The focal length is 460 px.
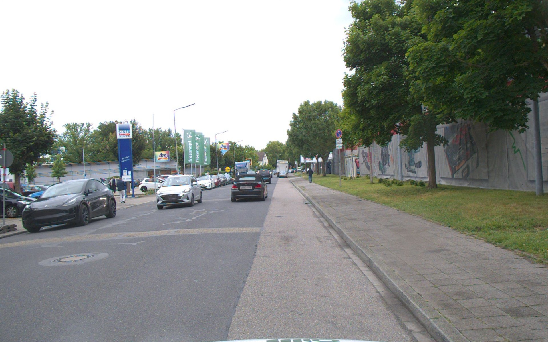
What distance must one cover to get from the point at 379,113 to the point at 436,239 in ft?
37.5

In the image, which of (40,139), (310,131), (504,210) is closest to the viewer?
(504,210)

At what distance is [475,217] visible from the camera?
10.5m

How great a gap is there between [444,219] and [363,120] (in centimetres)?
1045

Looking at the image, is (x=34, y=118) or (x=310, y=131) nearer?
(x=34, y=118)

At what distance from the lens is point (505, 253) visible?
6.88 meters

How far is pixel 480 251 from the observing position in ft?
23.5

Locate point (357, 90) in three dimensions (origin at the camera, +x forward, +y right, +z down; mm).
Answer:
(20296, 3461, -3270)

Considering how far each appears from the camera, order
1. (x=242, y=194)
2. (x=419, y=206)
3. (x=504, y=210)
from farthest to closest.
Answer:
1. (x=242, y=194)
2. (x=419, y=206)
3. (x=504, y=210)

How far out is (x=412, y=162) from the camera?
30905 millimetres

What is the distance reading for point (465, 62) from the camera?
13602 mm

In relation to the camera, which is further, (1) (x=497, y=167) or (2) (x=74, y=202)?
(1) (x=497, y=167)

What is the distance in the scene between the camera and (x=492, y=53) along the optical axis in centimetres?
1147

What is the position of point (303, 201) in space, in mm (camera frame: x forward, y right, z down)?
(23553, 1278, 1595)

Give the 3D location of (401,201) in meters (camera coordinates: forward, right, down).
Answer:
(16.24, 4.34, 1.12)

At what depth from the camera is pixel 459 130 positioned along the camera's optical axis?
74.2ft

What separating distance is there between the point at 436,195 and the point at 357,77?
6251 millimetres

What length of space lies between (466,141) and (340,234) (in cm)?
1322

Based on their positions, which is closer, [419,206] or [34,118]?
[419,206]

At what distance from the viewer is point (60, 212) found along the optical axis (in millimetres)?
15061

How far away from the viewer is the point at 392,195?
63.6 feet

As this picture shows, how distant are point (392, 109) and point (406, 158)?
9956mm

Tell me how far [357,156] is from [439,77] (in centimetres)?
4083
